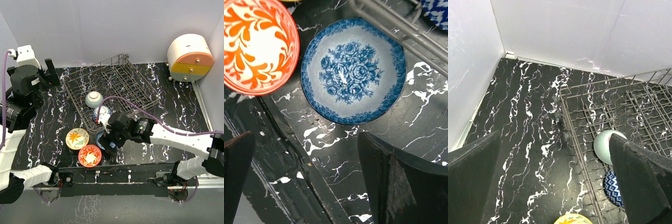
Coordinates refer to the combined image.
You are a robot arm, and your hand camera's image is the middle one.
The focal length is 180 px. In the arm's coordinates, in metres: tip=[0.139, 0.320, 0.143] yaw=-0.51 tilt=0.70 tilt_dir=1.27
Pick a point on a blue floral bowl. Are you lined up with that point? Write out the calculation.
Blue floral bowl: at (353, 70)
Going straight down, the gripper lands at: (317, 115)
Gap right in the picture ~ 0.041 m
Gap up in the picture ~ 0.055 m
Picture right, in the arm's axes = (cos(yaw), sin(yaw)) = (cos(-0.51), sin(-0.51)) = (0.873, -0.488)
Picture up, in the arm's axes = (-sin(yaw), cos(yaw)) = (0.488, 0.873)
Move = gap right * picture right + gap up * picture up = 0.041 * (0.873, -0.488) + 0.055 * (0.488, 0.873) = (0.063, 0.028) m
Goal = tip + move = (0.139, 0.320) + (0.063, 0.028) = (0.202, 0.348) m
Length of the move = sqrt(0.063**2 + 0.028**2) = 0.069 m
Lined up (within 0.02 m)? 0.069 >= 0.02, so no
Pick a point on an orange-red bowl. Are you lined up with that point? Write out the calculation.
Orange-red bowl: at (251, 44)
Going straight down, the gripper lands at: (317, 115)
Gap right in the picture ~ -0.098 m
Gap up in the picture ~ 0.089 m
Picture right, in the arm's axes = (cos(yaw), sin(yaw)) = (cos(-0.51), sin(-0.51)) = (0.873, -0.488)
Picture up, in the arm's axes = (-sin(yaw), cos(yaw)) = (0.488, 0.873)
Move = gap right * picture right + gap up * picture up = -0.098 * (0.873, -0.488) + 0.089 * (0.488, 0.873) = (-0.042, 0.126) m
Goal = tip + move = (0.139, 0.320) + (-0.042, 0.126) = (0.097, 0.446) m
Length of the move = sqrt((-0.042)**2 + 0.126**2) = 0.133 m
Lined up (within 0.02 m)? 0.133 >= 0.02, so no
